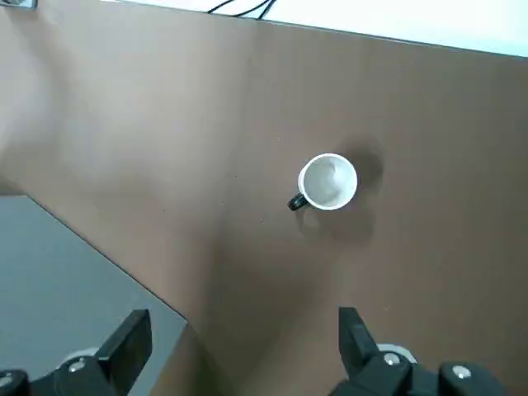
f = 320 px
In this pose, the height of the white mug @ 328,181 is 8 cm.
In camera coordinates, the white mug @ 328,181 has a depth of 62 cm.
